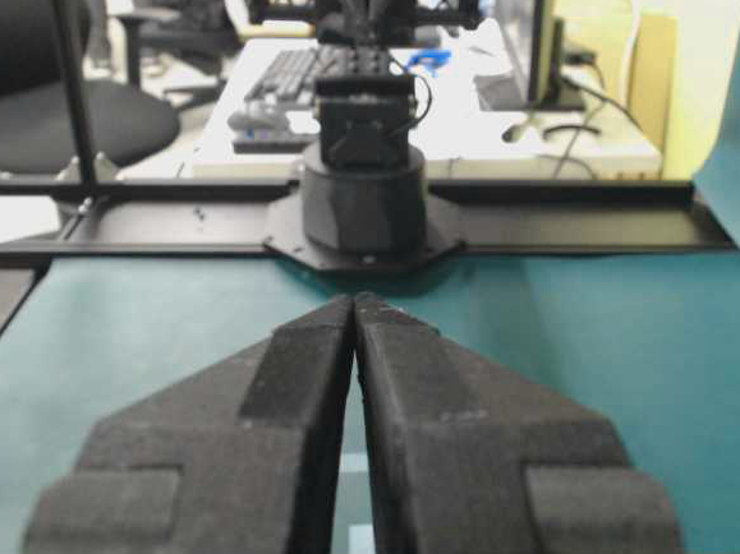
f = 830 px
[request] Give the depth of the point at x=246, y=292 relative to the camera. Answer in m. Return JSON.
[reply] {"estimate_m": 0.709}
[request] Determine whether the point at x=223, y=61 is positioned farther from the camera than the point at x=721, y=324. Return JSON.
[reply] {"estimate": true}
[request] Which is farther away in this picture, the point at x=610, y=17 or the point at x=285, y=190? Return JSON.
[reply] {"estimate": "point at x=610, y=17"}
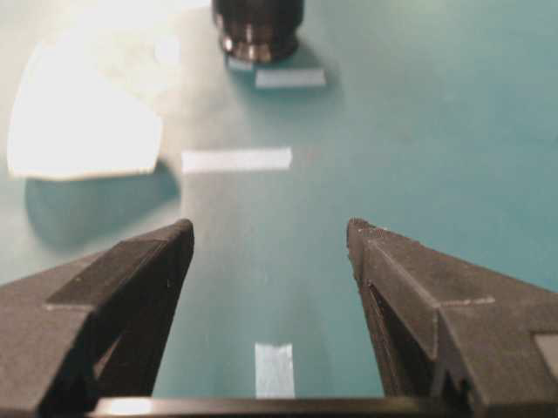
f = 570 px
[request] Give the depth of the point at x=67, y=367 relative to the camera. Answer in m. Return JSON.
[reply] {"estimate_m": 0.082}
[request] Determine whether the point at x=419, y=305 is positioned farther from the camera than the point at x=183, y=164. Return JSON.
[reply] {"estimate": false}
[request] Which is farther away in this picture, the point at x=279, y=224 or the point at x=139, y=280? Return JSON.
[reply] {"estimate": "point at x=279, y=224"}
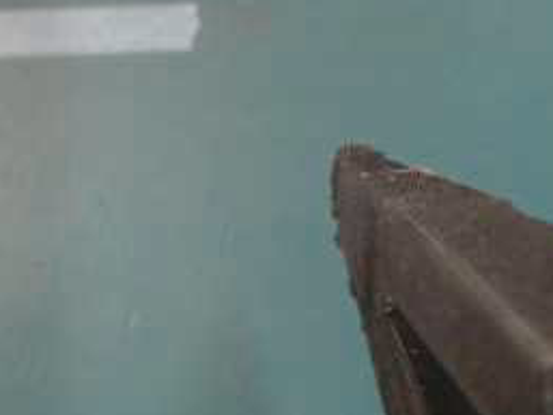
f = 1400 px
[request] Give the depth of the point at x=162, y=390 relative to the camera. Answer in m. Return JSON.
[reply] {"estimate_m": 0.299}
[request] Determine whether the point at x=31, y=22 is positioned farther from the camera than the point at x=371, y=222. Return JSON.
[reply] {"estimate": true}
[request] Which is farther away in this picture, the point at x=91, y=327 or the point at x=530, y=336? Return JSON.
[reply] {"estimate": "point at x=91, y=327"}
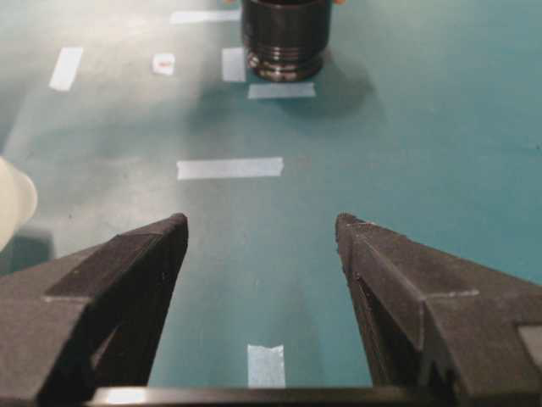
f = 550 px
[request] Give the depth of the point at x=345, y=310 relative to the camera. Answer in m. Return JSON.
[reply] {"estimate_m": 0.296}
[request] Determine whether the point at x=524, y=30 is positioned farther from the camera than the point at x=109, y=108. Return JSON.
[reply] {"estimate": true}
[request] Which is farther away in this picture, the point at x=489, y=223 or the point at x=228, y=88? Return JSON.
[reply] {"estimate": "point at x=228, y=88"}
